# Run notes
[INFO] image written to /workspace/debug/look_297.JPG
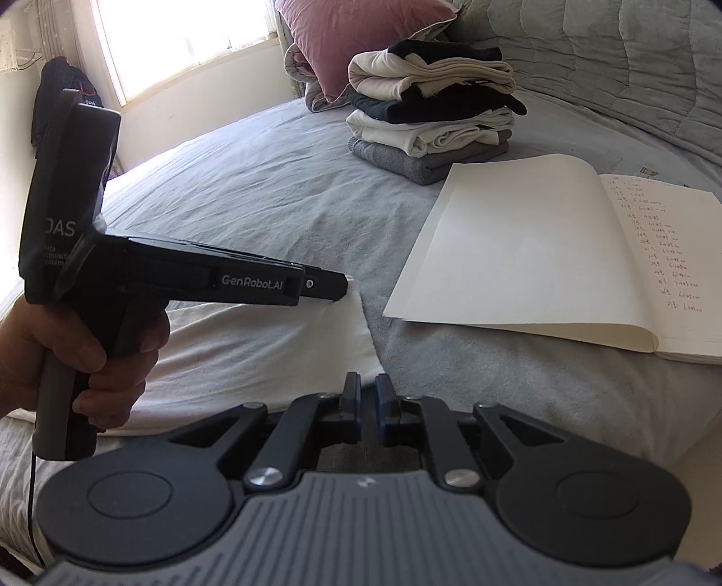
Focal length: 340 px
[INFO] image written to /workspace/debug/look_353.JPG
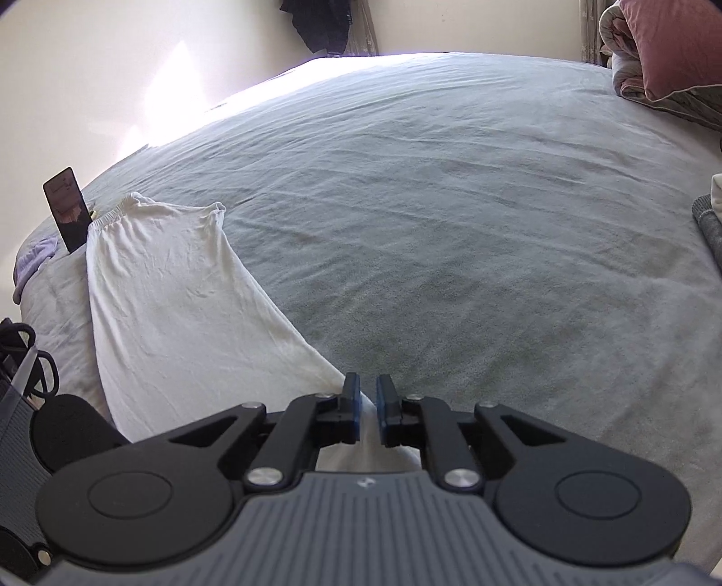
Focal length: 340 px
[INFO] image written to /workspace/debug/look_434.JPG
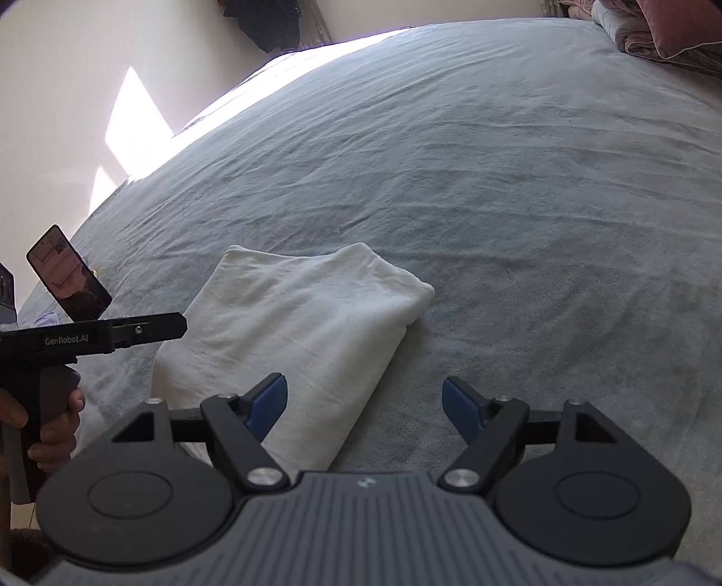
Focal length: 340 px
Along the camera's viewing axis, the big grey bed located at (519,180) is 0.272 meters out.
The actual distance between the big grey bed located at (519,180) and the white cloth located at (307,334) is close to 0.230 meters.
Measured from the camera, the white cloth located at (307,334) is 0.211 meters away.
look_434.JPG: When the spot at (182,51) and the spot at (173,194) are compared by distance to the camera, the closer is the spot at (173,194).
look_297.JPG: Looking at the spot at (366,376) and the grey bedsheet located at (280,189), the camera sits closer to the spot at (366,376).
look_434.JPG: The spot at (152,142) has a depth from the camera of 1.449 meters.
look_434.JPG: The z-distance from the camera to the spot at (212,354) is 0.229 meters.
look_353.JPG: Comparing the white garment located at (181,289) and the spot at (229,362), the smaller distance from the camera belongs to the spot at (229,362).
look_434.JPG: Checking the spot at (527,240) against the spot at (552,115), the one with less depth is the spot at (527,240).
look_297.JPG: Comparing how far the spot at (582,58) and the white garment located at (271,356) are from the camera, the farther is the spot at (582,58).
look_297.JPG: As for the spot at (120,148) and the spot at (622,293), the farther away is the spot at (120,148).
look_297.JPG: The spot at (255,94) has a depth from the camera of 2.127 meters.
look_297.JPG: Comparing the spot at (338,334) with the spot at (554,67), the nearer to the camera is the spot at (338,334).
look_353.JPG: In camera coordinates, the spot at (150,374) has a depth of 0.207 meters.
